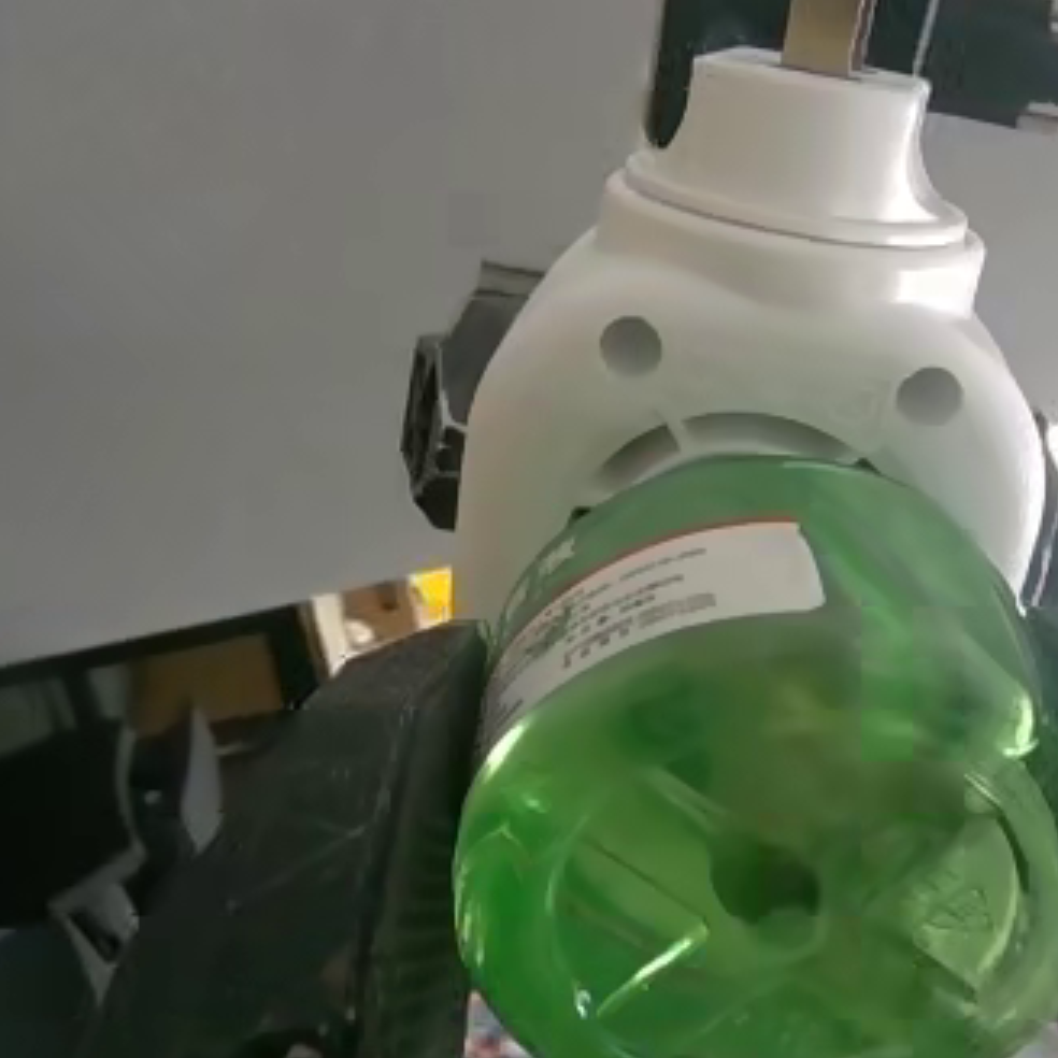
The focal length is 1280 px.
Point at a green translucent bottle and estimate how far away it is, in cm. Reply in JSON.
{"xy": [759, 862], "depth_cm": 7.9}
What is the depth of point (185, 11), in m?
0.525
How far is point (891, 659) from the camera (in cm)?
7.4
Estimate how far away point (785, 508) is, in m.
0.087
